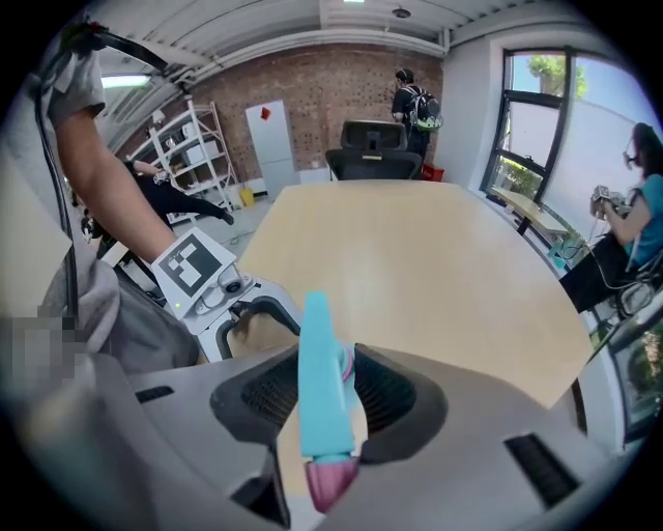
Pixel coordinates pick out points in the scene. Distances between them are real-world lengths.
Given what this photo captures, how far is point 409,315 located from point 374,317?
6.9 centimetres

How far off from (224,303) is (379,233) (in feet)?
1.342

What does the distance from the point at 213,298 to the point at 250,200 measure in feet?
9.865

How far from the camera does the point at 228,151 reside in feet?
7.083

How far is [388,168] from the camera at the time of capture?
708mm

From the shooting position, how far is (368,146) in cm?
60.8

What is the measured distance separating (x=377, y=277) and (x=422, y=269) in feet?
0.375

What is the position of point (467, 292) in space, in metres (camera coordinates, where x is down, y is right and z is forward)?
(0.047, 0.307, 0.289)

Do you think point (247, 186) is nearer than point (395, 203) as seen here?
No

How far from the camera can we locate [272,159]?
191.6cm

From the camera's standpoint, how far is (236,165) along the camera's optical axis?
2365 mm

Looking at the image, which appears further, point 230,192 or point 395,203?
point 230,192

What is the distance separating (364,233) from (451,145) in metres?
2.882

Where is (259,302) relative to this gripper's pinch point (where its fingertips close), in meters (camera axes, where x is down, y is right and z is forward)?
(-0.010, -0.096, 0.102)

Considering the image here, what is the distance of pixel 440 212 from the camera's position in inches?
20.30

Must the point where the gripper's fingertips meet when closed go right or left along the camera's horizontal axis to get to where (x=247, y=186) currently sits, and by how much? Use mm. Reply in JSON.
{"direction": "left", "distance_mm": 1649}

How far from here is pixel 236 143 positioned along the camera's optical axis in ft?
6.811

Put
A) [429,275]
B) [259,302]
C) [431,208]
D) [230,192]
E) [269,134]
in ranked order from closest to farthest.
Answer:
[259,302]
[429,275]
[431,208]
[269,134]
[230,192]

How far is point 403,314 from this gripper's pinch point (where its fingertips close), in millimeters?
224

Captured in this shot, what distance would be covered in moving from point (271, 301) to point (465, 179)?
9.392ft

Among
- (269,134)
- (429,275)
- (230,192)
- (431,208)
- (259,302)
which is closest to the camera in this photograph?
(259,302)

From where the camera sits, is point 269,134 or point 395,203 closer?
point 395,203

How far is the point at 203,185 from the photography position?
2258 mm

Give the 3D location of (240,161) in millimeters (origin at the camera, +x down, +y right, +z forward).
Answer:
(-2071, -1705, 2323)

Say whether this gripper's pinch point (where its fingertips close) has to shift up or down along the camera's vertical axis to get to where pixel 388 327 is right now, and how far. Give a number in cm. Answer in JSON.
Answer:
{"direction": "down", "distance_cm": 4.6}

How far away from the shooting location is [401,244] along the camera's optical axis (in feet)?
1.321

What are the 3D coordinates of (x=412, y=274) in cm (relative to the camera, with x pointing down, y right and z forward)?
(0.5, 18.3, 33.4)
